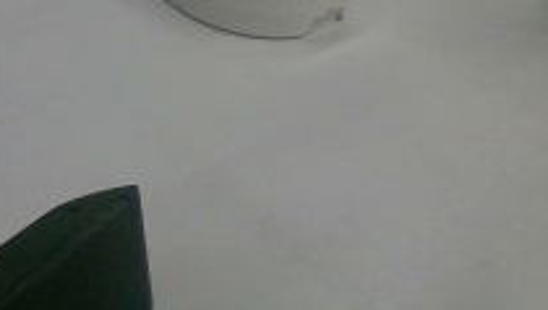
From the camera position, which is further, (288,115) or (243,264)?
(288,115)

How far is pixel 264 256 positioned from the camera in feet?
0.62

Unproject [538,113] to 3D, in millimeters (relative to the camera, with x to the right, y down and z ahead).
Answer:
(133, -21, 267)

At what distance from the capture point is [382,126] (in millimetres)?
243

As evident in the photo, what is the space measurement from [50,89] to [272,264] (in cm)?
11.3

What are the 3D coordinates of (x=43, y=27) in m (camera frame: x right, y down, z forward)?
(-0.096, -0.054, 0.261)

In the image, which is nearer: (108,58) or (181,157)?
(181,157)

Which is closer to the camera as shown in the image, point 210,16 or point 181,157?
point 181,157

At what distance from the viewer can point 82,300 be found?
7.5cm

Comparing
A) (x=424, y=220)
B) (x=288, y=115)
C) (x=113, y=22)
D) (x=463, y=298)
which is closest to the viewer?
(x=463, y=298)

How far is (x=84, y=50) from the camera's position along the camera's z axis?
0.832ft

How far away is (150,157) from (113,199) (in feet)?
0.43

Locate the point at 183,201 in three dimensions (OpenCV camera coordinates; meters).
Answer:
(-0.030, 0.016, 0.201)

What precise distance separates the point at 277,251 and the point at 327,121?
0.07m

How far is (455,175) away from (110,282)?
0.576 ft

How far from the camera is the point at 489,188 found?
22.4 centimetres

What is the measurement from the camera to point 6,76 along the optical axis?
23.6 centimetres

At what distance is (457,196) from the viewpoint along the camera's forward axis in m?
0.22

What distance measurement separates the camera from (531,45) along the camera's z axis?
314 mm

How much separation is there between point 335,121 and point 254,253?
7.8 cm

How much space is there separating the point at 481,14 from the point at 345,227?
0.655 feet

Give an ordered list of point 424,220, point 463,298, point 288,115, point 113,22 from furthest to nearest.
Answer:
point 113,22
point 288,115
point 424,220
point 463,298

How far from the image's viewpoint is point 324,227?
20.0 centimetres
